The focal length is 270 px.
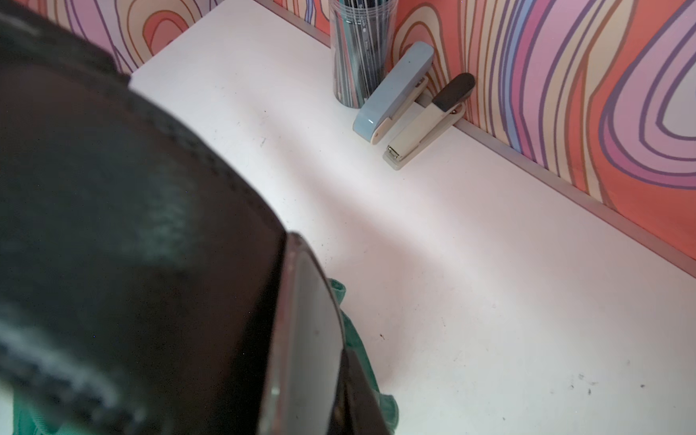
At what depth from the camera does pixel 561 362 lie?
32.9cm

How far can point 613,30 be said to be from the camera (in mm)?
288

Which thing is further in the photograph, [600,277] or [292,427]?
[600,277]

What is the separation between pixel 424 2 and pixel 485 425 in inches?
19.44

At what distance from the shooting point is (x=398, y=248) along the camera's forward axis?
37.0cm

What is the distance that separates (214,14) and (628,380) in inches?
32.69

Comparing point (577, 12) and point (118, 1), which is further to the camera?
point (118, 1)

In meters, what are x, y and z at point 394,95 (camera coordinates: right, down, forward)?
(0.065, -0.163, 0.387)

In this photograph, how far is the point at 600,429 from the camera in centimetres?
30.9

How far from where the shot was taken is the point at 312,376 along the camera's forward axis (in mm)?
61

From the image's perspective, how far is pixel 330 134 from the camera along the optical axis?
427 mm

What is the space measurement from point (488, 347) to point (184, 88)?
1.978 feet

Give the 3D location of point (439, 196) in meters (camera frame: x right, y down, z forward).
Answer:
(0.129, -0.029, 0.394)

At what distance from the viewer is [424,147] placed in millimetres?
418

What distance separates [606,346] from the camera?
33.5 cm

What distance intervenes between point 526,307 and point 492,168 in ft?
0.59

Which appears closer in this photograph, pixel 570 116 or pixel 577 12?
pixel 577 12
